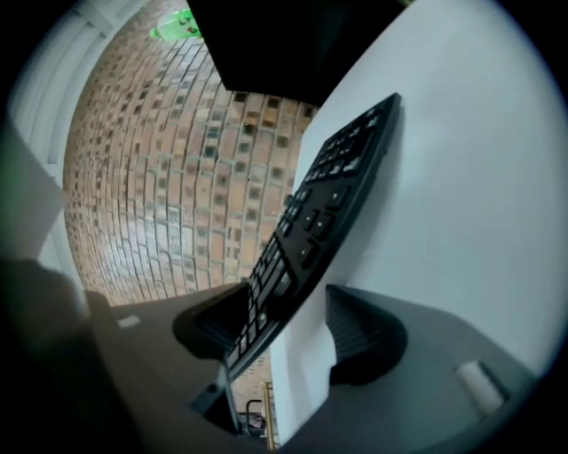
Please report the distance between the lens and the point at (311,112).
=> 15.6 inches
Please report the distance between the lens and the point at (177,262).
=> 17.8 inches
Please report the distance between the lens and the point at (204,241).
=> 17.7 inches
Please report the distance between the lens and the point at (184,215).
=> 16.4 inches
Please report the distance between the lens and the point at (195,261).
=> 18.2 inches
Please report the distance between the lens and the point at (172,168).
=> 14.7 inches
